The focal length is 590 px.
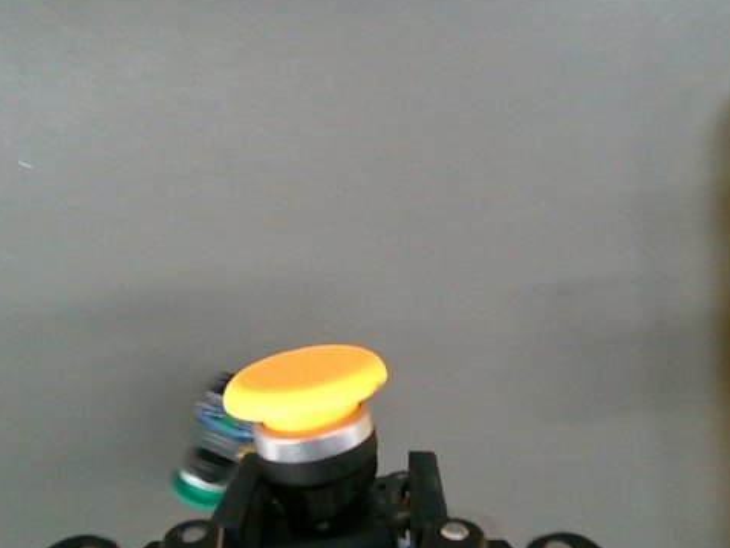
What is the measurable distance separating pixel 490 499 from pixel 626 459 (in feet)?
0.294

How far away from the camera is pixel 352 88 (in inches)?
12.87

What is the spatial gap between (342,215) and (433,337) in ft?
0.303

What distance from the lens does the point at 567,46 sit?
313 millimetres

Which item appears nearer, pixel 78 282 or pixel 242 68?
pixel 242 68

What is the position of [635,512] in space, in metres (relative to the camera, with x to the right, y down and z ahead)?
(0.175, 0.154, 0.378)

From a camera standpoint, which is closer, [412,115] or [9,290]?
[412,115]

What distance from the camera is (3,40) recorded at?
1.101ft

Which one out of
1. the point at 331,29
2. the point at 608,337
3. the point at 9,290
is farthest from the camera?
the point at 9,290

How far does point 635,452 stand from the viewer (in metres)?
0.367

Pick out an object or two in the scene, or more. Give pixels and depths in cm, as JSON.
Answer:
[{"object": "orange-yellow cap", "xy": [308, 388], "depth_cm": 13.5}]

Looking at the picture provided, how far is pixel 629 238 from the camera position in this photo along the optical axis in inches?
13.17

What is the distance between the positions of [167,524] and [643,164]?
0.383 meters

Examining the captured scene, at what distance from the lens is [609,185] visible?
0.328 metres

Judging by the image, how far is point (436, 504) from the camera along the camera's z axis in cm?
12.9

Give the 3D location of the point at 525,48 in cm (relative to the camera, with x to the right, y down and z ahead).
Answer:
(8.5, -12.0, 31.5)

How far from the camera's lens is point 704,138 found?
31.8cm

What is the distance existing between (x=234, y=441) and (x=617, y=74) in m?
0.299
